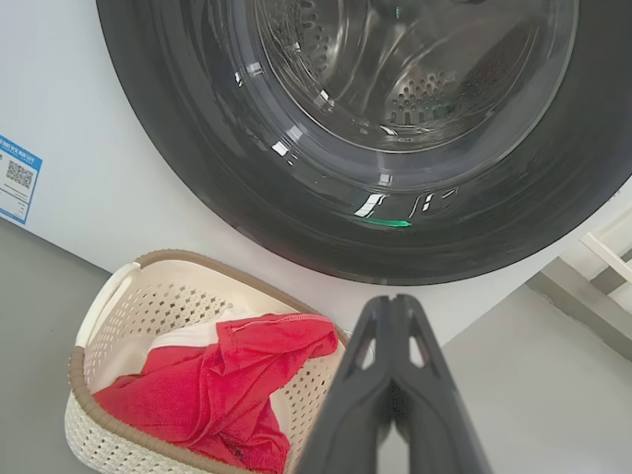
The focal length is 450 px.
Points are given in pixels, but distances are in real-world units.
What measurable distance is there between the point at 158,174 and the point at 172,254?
89 millimetres

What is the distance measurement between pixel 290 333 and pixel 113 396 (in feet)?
0.59

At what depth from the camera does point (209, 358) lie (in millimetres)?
488

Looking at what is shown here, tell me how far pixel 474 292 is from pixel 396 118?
232 millimetres

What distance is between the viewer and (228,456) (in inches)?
18.56

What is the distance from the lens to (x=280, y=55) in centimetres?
45.0

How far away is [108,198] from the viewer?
1.769ft

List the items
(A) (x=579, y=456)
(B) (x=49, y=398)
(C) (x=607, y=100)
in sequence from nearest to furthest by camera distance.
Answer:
(C) (x=607, y=100) → (B) (x=49, y=398) → (A) (x=579, y=456)

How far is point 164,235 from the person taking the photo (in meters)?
0.56

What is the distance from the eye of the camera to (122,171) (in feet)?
1.69

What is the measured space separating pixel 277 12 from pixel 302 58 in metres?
0.05

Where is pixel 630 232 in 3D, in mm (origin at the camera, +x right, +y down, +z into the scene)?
(1096, -13, 1430)

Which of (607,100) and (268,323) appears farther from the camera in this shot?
(268,323)

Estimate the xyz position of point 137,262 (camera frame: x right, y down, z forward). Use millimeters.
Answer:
(-181, 26, 500)

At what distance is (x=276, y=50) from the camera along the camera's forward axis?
44.7 centimetres

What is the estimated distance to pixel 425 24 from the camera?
0.40 meters

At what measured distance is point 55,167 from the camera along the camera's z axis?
1.724 feet

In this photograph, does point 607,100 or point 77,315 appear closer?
point 607,100

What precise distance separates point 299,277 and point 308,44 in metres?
0.26

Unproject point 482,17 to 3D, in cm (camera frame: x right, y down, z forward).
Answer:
(14.4, -19.3, 37.5)

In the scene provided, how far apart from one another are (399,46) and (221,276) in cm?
32.3

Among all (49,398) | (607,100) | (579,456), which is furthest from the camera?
(579,456)

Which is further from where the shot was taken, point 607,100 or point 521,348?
point 521,348
